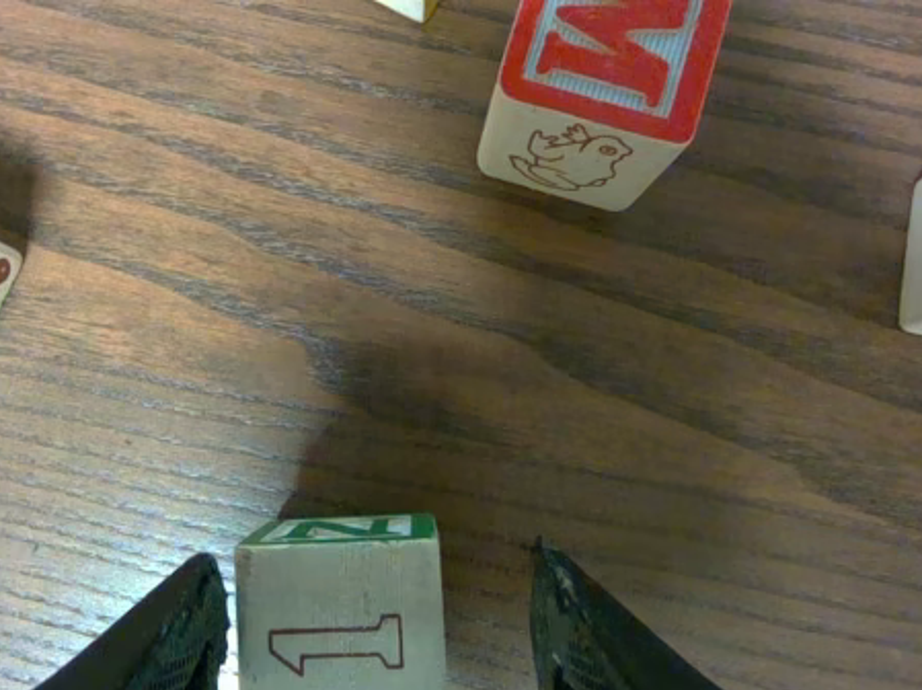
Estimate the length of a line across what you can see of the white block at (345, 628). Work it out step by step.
Actual span ≈ 2.8 cm
Opposite edges: (240, 632), (443, 625)
Apparent span = √((443 - 240)² + (632 - 625)²) = 203 px
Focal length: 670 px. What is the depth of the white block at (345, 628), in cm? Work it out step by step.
Depth = focal length × actual span / apparent span = 670 × 2.8 / 203 = 9.2 cm
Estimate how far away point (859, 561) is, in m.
0.118
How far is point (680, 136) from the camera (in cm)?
9.7
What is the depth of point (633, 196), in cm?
11.8
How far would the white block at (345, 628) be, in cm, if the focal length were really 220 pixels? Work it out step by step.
Depth = focal length × actual span / apparent span = 220 × 2.8 / 203 = 3.0 cm
